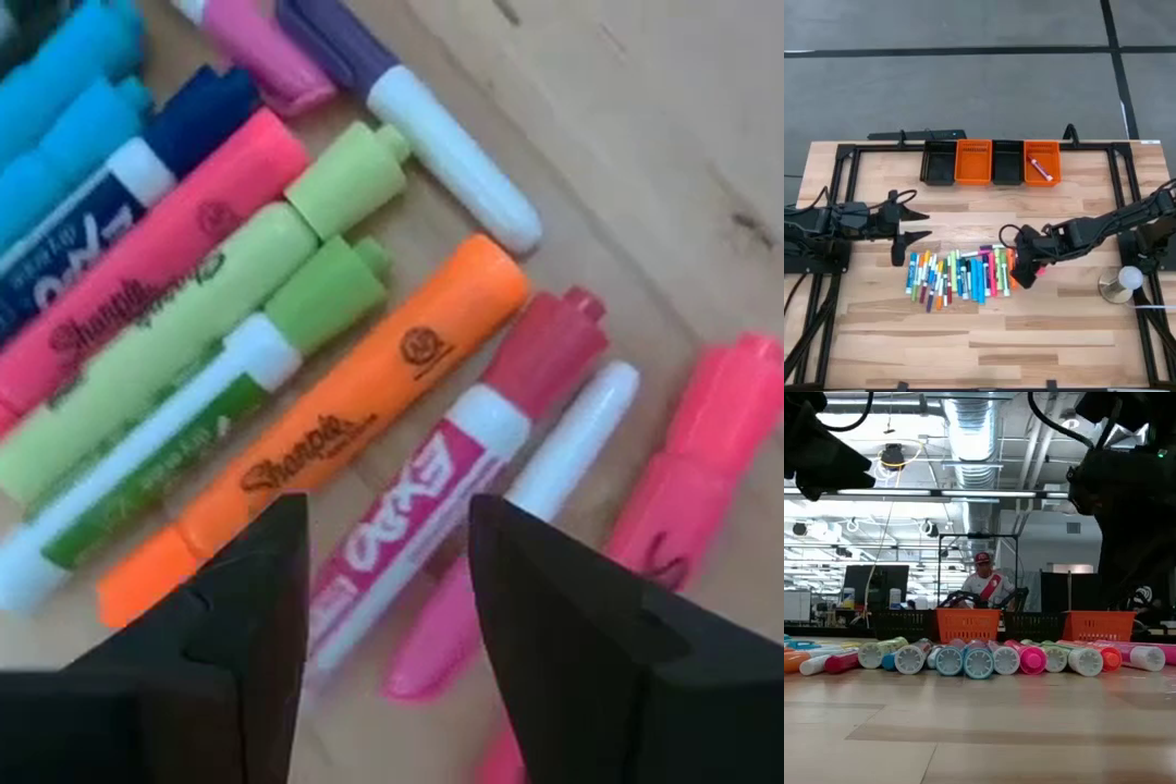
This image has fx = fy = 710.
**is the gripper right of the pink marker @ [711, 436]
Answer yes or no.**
No.

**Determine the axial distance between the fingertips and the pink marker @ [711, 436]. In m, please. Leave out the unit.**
0.03

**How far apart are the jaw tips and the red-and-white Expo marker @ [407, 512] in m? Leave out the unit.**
0.04

